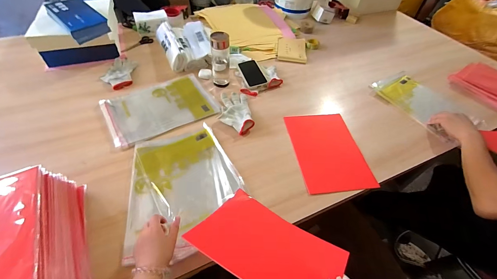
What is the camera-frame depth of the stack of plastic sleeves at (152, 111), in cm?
78.8
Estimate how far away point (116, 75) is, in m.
0.88
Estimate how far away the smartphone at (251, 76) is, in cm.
91.9
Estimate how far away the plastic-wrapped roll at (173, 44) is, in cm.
98.1
